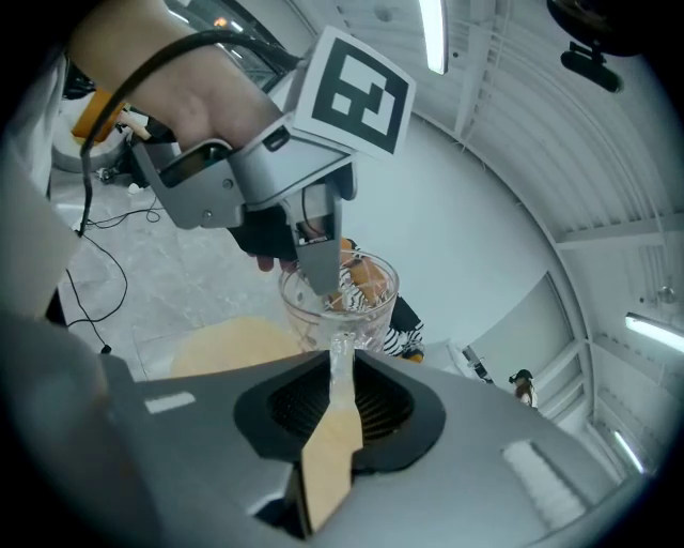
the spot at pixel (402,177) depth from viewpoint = 189 centimetres
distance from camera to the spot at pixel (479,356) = 173 centimetres
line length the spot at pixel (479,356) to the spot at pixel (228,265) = 317 centimetres
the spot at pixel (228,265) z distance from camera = 115 centimetres
